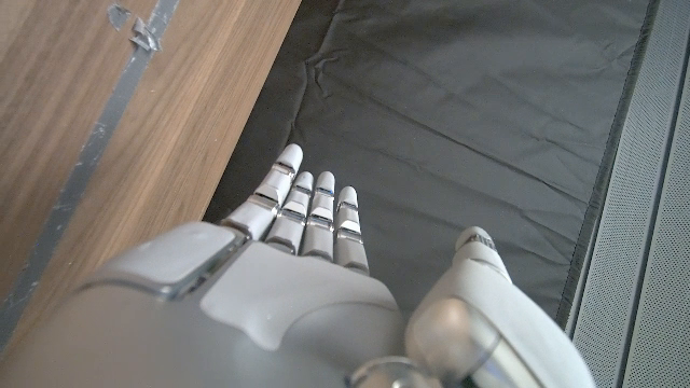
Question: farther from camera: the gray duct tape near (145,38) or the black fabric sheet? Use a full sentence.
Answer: Depth comparison of the gray duct tape near (145,38) and the black fabric sheet: the farther is the black fabric sheet.

